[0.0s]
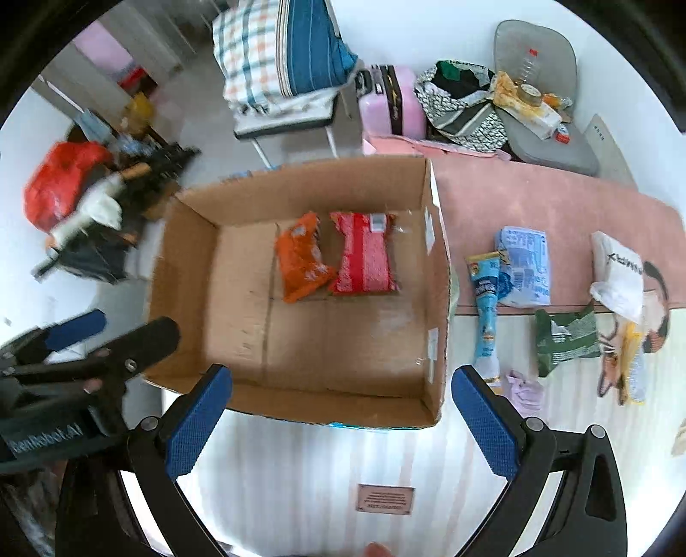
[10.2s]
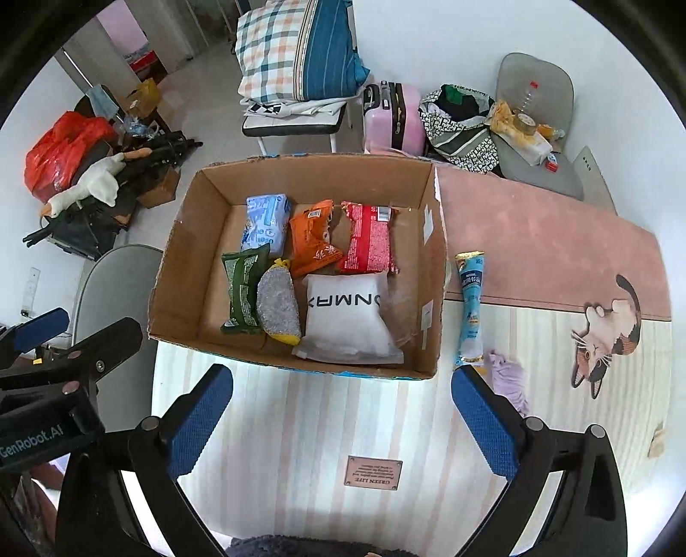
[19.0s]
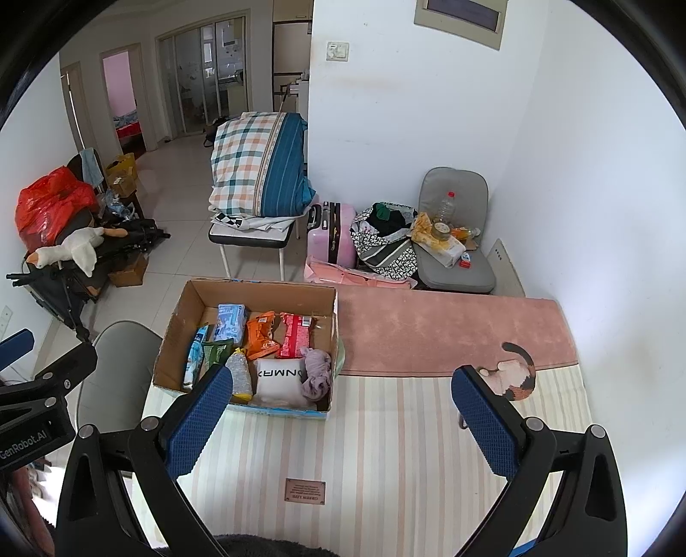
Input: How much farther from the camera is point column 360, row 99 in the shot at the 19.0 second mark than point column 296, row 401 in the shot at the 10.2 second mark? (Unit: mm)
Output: 545 mm.
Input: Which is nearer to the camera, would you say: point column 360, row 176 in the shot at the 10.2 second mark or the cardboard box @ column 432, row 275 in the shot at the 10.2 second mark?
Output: The cardboard box @ column 432, row 275 in the shot at the 10.2 second mark.
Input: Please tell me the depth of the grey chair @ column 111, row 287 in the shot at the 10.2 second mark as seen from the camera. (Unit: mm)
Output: 308 mm.
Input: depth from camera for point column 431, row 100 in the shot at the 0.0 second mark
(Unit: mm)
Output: 650 mm.
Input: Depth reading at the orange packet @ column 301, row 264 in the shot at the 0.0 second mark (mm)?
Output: 296 mm.
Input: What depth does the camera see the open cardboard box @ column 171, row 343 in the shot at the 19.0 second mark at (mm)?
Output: 434 mm.
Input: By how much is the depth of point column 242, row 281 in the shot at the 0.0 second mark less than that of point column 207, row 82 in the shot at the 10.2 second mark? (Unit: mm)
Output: 1412 mm.
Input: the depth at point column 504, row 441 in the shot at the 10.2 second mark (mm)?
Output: 63 mm.
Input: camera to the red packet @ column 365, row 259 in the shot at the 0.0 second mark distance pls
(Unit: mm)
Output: 279 mm.
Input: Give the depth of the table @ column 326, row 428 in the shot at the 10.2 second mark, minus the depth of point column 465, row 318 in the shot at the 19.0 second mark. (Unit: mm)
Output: -313 mm.
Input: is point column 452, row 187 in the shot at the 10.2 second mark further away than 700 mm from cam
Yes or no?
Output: No.
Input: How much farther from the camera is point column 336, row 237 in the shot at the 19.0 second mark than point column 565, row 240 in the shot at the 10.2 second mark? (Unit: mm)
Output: 778 mm.
